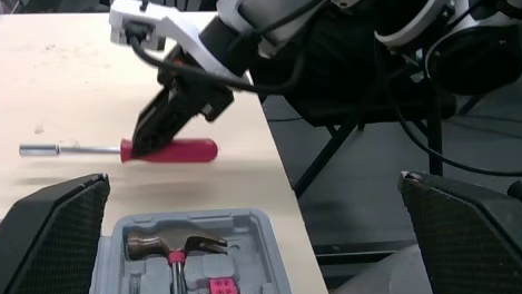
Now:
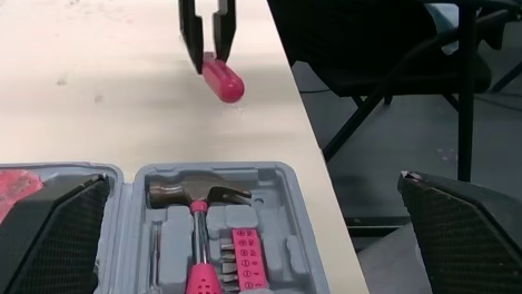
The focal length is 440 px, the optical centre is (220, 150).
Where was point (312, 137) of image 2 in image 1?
[285, 179]
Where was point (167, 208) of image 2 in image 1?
[146, 260]
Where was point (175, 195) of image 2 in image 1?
[153, 246]
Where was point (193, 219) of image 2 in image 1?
[171, 271]
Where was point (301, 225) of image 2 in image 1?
[275, 272]
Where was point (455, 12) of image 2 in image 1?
hidden
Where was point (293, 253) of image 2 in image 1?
out of view
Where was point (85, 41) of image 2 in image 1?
[61, 88]
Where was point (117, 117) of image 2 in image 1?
[94, 166]
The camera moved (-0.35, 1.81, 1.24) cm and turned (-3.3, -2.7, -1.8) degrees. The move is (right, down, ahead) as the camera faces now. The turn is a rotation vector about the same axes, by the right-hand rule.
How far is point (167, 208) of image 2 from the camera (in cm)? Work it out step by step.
Same point in image 1: (146, 260)
Lens distortion: small
Corrected for the turn = (146, 260) rotated by (3.3, 2.7, 1.8) degrees = (165, 231)
Disparity in y = 231 - 208 = 23 px
Pixels from centre = 231 - 150 = 81 px
Depth = (focal length * move down - pixels from centre * move ahead) / disparity = (440 * 1.81 - 81 * 1.24) / 23 = (796.4 - 100.44) / 23 = 695.96 / 23 = 30.3 cm
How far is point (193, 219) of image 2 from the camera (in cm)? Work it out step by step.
Same point in image 1: (171, 271)
Lens distortion: small
Corrected for the turn = (171, 271) rotated by (3.3, 2.7, 1.8) degrees = (189, 242)
Disparity in y = 242 - 219 = 23 px
Pixels from centre = 242 - 150 = 92 px
Depth = (focal length * move down - pixels from centre * move ahead) / disparity = (440 * 1.81 - 92 * 1.24) / 23 = (796.4 - 114.08) / 23 = 682.32 / 23 = 29.7 cm
